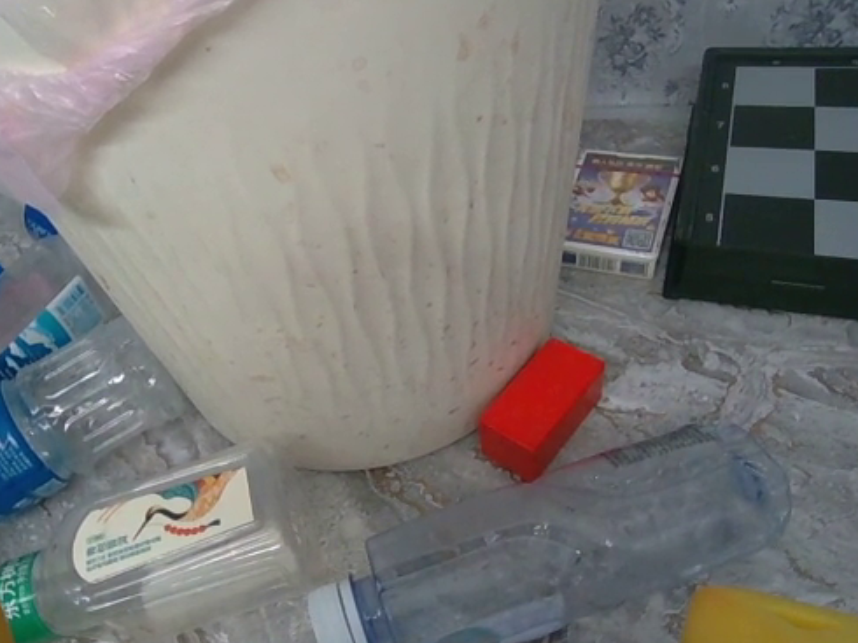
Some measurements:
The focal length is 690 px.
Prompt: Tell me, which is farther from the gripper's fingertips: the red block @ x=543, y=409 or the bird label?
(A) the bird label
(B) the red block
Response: B

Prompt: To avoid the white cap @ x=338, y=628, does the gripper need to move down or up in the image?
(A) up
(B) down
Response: A

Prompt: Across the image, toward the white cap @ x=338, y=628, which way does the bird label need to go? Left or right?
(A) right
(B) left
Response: A

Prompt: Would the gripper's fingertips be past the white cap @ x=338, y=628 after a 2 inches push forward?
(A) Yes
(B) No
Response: B

